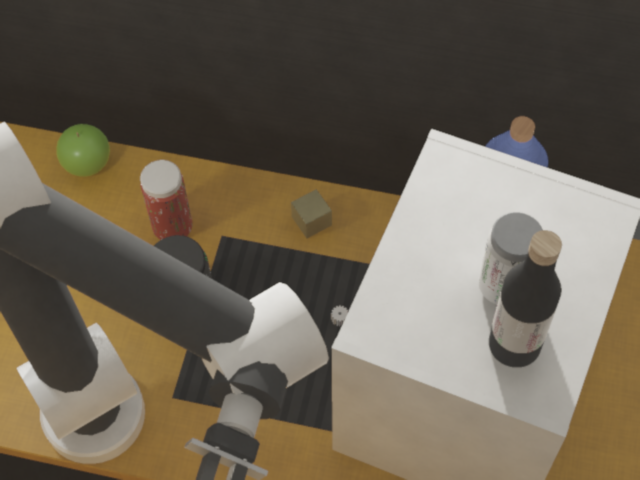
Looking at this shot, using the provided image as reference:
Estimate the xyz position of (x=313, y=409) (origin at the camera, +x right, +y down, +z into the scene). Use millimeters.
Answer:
(-9, 239, 1658)

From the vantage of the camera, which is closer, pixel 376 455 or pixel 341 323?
pixel 376 455

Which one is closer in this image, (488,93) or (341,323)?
(341,323)

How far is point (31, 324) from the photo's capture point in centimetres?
137.1

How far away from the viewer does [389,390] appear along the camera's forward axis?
1.367 m

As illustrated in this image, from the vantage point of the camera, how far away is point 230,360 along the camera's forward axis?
129.7cm

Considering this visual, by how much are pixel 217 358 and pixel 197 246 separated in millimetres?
377

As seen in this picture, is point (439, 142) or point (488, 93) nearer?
point (439, 142)

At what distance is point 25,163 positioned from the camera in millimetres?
1211

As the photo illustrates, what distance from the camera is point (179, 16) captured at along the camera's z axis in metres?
2.014

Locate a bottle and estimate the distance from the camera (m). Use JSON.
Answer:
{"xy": [527, 303], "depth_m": 1.189}

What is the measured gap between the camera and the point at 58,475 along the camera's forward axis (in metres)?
2.384

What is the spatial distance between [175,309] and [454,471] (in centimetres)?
45.5

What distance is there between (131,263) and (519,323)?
1.368 ft

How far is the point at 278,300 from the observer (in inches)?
52.54

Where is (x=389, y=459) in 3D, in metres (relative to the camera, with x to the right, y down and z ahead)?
(0.093, 0.293, 1.568)

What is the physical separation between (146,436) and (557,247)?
747 millimetres

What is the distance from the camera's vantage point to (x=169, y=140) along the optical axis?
2368 millimetres
